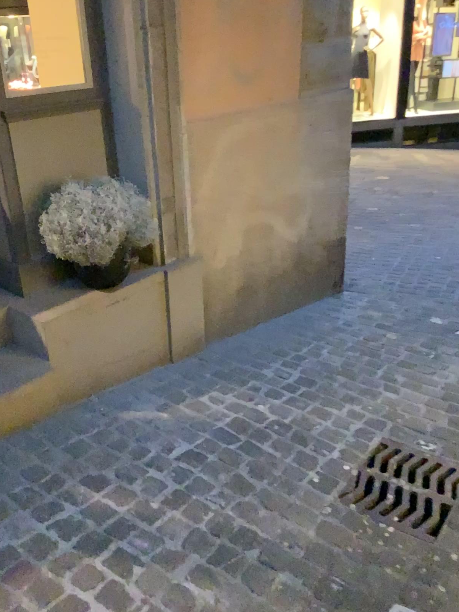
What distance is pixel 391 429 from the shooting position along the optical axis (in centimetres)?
264

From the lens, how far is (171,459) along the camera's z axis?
7.58ft

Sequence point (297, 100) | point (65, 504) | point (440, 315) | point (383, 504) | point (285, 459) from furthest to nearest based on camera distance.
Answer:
point (440, 315) > point (297, 100) > point (285, 459) > point (383, 504) > point (65, 504)

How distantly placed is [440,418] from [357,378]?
464 mm

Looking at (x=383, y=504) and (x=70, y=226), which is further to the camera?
(x=70, y=226)

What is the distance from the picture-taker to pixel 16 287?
2.65 m

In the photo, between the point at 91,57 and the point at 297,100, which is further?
the point at 297,100

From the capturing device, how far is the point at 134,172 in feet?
9.11

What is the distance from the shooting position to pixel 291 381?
2.98 metres

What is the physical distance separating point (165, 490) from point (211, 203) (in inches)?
57.2

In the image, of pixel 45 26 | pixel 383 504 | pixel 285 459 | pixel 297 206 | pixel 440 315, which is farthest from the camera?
pixel 440 315

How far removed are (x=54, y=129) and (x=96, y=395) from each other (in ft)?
3.77

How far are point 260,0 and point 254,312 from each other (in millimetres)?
1657

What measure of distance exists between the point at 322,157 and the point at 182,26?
1.41 m

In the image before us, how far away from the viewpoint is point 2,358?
8.04ft

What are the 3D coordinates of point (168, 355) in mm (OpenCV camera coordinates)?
(-303, 246, 3025)

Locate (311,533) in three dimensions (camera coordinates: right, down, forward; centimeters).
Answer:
(27, 75, 202)

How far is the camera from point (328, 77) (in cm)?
353

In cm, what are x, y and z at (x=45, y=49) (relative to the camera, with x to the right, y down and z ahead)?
(-86, -120, 282)

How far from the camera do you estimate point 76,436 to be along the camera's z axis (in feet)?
7.85

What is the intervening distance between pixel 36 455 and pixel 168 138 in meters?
1.43

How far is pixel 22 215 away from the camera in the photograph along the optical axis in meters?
2.51
